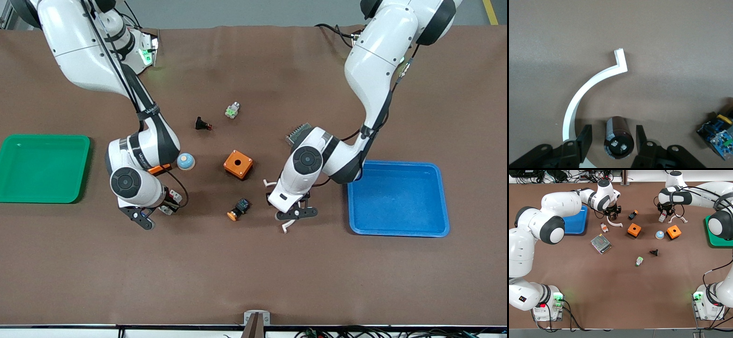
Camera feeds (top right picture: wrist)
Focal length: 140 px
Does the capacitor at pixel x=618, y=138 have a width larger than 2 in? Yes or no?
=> no
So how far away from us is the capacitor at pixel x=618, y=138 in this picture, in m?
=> 0.131 m
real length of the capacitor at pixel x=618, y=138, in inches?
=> 1.9 in
